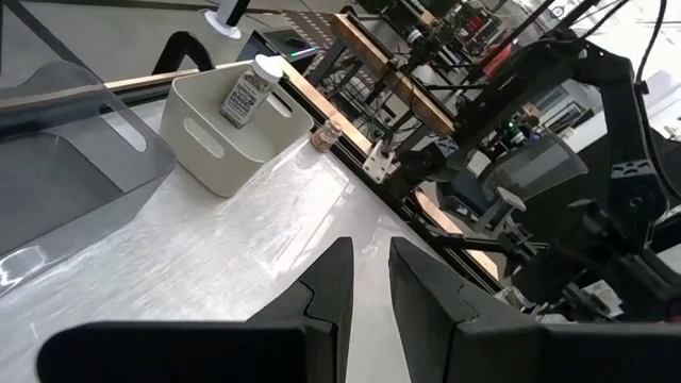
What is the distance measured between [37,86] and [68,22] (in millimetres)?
1867

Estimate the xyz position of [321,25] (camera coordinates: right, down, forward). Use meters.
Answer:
(-0.251, -2.032, 4.114)

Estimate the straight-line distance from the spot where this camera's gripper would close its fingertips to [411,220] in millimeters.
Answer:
605

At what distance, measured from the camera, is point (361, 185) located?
0.678 m

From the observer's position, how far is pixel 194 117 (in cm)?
38.4

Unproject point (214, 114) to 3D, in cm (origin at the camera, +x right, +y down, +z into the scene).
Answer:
(-19.3, -12.1, 51.7)

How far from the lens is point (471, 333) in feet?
0.178

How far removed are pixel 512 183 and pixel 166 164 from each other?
223.7cm

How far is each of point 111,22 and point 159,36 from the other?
0.254 meters

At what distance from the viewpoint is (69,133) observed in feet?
1.134

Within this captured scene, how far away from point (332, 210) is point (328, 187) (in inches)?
2.01

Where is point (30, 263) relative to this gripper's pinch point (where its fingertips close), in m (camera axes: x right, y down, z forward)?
(-0.232, 0.030, 0.132)

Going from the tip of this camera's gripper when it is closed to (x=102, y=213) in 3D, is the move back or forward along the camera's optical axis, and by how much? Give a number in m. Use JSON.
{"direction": "forward", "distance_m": 0.149}

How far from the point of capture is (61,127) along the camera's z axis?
0.343m

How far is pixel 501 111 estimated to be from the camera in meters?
0.573

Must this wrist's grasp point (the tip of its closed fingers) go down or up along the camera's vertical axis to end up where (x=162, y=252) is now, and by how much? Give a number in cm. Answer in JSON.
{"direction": "down", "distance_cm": 3.8}

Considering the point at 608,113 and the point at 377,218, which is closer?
the point at 608,113

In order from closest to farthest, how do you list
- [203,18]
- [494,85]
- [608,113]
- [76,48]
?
[608,113], [494,85], [76,48], [203,18]

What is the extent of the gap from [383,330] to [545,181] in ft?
6.382

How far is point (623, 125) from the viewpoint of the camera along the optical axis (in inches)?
17.83

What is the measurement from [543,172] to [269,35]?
173.1 centimetres

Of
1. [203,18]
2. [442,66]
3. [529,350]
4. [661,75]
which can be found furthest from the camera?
[661,75]

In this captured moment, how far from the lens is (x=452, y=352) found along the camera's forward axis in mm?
61

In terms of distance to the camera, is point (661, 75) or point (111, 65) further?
point (661, 75)

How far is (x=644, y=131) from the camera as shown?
442mm

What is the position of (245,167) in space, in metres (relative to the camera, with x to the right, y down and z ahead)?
(-0.113, -0.031, 0.399)

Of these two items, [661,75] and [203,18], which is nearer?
[203,18]
